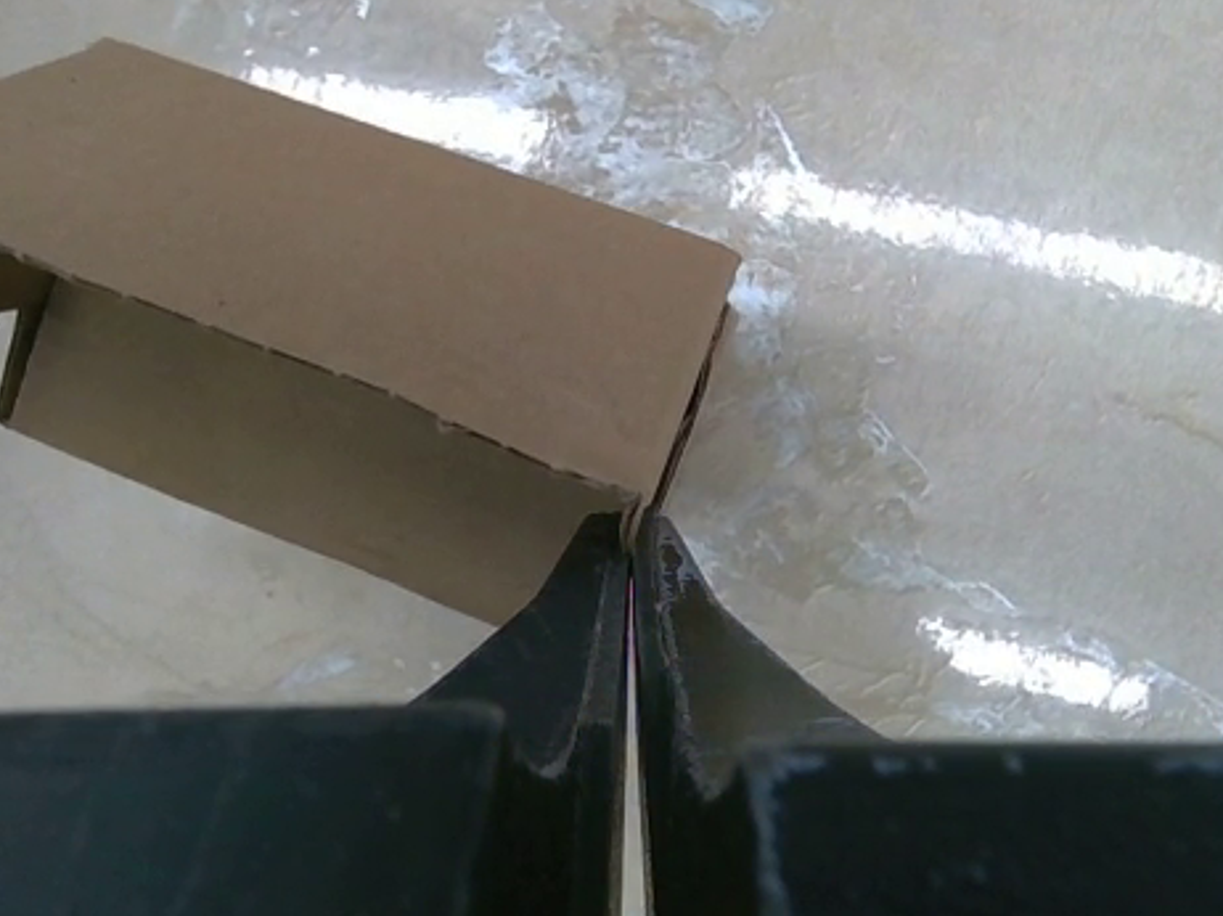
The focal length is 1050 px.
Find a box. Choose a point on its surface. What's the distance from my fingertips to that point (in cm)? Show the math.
Where the fingertips would meet: pixel (630, 539), depth ~ 14.9 cm
Box: pixel (398, 356), depth ~ 12.2 cm
Ahead = object depth - fingertip depth = 12.2 - 14.9 = -2.7 cm
Right of the fingertips ~ -2.7 cm
Down from the fingertips ~ -2.5 cm
Total distance = sqrt(ahead**2 + right**2 + down**2) = sqrt((-2.7)**2 + (-2.7)**2 + (-2.5)**2) = 4.6 cm
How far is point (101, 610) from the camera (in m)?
0.288
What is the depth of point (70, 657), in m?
0.290
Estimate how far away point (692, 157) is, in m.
0.256
